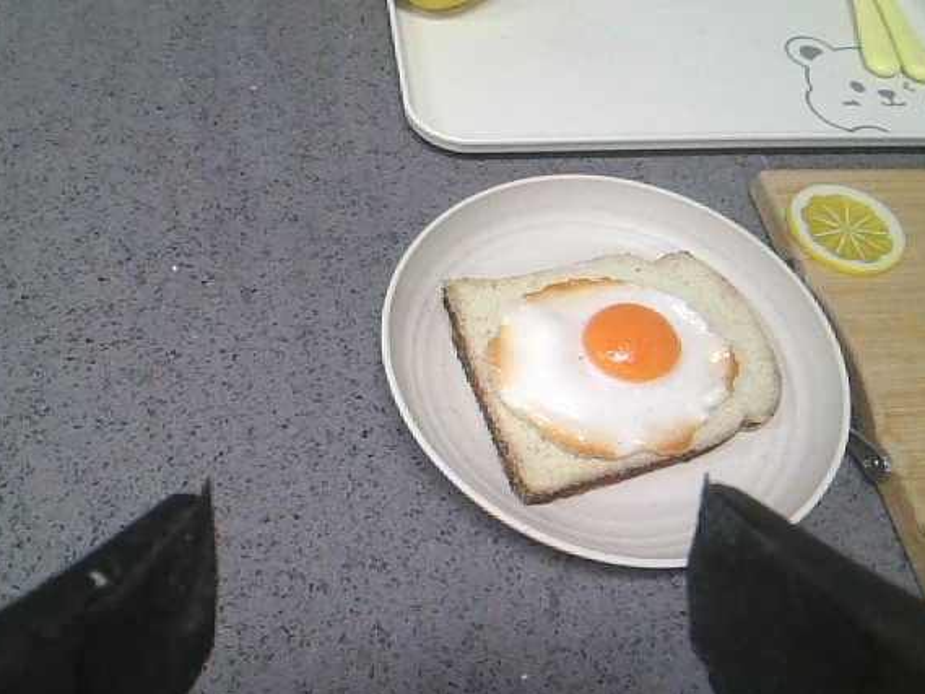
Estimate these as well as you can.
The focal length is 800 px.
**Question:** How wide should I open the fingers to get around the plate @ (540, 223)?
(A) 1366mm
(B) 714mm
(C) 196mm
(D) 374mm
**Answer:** C

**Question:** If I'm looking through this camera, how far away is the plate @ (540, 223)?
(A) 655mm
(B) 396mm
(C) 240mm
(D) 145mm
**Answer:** B

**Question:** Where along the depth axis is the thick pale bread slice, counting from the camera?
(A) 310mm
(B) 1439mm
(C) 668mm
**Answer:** A

